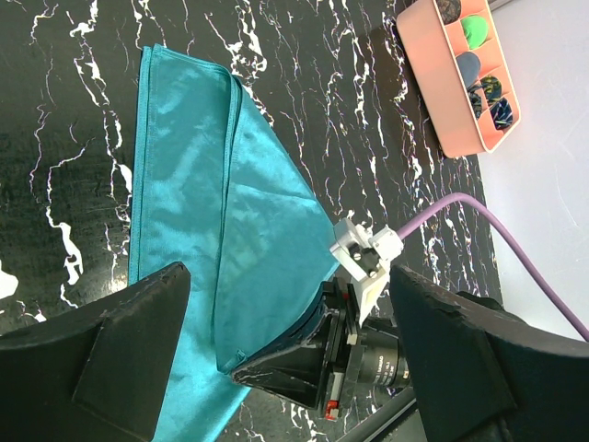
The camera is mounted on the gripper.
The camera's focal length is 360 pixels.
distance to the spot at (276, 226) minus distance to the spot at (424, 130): -25 cm.
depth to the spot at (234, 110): 41 cm.
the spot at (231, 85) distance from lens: 40 cm.
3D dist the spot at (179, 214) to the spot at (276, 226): 12 cm.
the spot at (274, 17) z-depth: 47 cm.
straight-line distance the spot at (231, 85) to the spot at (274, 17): 15 cm.
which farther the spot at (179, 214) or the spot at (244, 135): The spot at (244, 135).
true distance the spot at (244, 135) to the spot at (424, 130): 41 cm.
